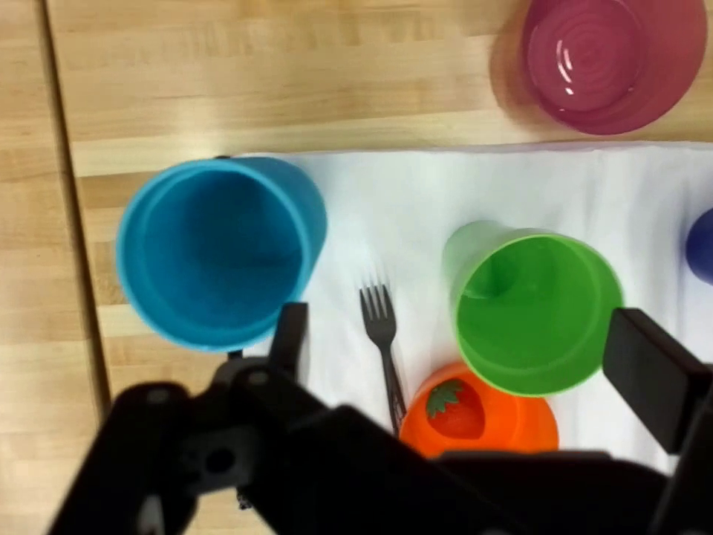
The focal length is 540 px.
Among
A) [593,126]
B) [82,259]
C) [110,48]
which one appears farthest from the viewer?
[82,259]

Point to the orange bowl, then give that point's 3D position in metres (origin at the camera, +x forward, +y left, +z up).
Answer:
(518,427), at (0.442, -0.132, -0.130)

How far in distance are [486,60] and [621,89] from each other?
0.336 feet

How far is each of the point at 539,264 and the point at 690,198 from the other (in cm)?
14.1

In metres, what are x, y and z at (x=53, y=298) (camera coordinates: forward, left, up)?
(0.454, 0.251, -0.026)

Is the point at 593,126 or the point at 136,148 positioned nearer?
the point at 593,126

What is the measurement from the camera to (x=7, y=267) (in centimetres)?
45.1

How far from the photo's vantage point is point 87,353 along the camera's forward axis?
461 millimetres

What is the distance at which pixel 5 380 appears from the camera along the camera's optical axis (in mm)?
468

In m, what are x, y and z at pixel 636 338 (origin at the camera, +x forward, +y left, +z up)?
(0.143, -0.074, -0.019)

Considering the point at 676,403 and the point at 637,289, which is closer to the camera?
the point at 676,403

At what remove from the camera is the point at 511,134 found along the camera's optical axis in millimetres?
417

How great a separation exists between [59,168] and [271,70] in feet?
0.613

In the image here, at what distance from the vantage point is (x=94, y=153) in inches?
16.99

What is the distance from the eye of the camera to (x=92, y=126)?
0.428 meters

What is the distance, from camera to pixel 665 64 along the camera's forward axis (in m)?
0.382

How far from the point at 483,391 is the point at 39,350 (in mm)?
371

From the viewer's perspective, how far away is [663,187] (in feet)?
1.356
